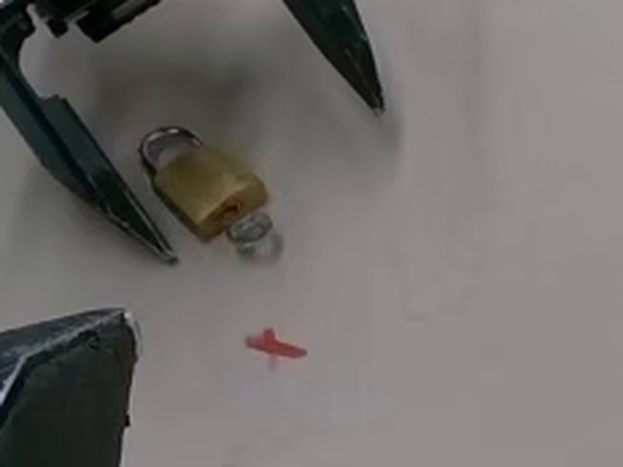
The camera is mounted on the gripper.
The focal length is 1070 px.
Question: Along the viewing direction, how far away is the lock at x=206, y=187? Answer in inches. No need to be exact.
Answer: about 11 in

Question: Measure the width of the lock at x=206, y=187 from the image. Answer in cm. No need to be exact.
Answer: about 2 cm

